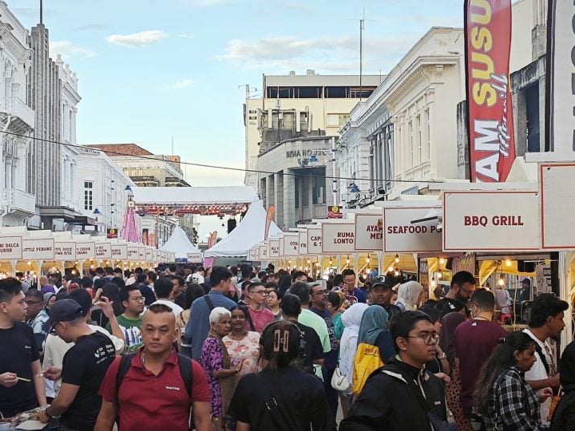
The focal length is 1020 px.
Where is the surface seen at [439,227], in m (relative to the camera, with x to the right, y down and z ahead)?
(2.05, 0.17, 13.78)

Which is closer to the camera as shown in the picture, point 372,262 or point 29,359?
point 29,359

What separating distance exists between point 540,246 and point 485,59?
22.2ft

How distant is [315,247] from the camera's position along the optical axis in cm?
2315

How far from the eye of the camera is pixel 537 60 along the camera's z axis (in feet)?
87.8

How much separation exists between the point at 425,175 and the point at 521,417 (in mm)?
33937

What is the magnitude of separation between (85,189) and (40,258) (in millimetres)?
56927

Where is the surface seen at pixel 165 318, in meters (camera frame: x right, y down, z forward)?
(-0.67, 0.57, 5.58)

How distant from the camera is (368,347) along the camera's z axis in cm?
896

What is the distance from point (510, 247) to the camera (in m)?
9.91

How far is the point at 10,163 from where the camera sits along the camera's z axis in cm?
4765

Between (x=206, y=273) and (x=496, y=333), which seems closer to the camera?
(x=496, y=333)

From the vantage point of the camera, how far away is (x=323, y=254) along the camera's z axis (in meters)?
20.0

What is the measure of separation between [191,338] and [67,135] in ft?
200

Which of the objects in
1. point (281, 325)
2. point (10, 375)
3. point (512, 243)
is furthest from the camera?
point (512, 243)

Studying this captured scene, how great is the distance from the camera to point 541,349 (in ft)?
23.4

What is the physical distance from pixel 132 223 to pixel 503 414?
44.9 meters

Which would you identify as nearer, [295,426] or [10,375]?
[295,426]

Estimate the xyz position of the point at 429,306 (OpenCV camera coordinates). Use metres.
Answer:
(1.39, 0.89, 10.01)

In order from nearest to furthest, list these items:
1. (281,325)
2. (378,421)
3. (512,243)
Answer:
(378,421) → (281,325) → (512,243)

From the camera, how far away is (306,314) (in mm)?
9936

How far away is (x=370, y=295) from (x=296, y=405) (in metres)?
4.69

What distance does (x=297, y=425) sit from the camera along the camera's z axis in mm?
5690
